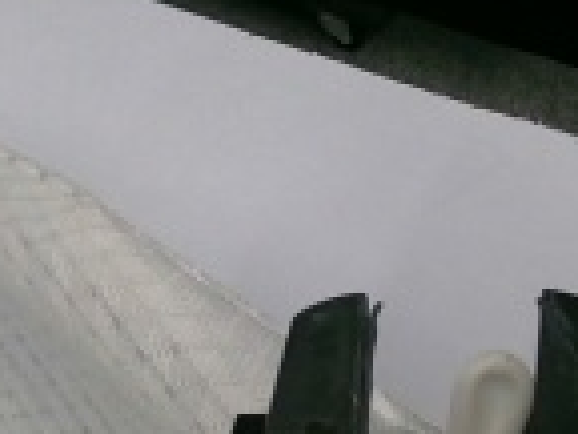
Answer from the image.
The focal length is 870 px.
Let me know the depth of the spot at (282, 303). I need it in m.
Somewhere near 0.244m.

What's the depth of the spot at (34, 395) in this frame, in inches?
About 8.8in from the camera.

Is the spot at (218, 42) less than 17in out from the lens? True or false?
True

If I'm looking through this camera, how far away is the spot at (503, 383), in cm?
Estimated at 9.5cm.

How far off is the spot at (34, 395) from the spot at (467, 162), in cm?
About 15.1cm apart.

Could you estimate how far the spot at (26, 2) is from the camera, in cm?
That's 33.4cm.

